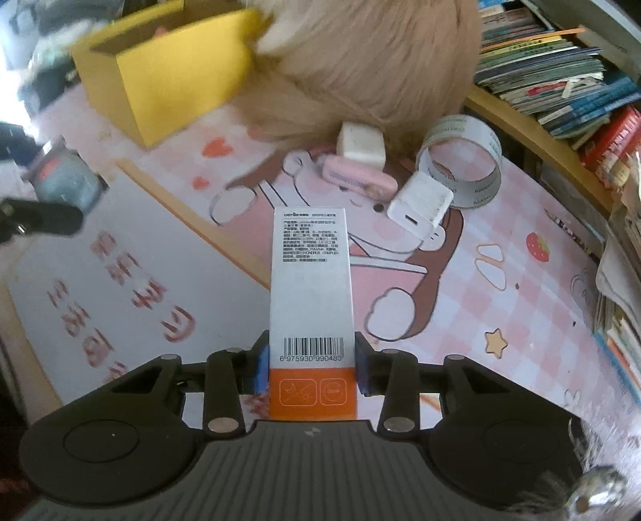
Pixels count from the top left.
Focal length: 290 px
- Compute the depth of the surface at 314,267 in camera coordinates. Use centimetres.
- About 13.8 cm from the camera.
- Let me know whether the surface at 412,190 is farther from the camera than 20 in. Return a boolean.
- False
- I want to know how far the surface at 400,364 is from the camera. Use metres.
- 0.087 m from the camera.
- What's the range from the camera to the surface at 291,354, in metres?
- Somewhere near 0.122 m.
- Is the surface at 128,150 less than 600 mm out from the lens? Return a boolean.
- True
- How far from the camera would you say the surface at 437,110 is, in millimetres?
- Depth: 254 mm.
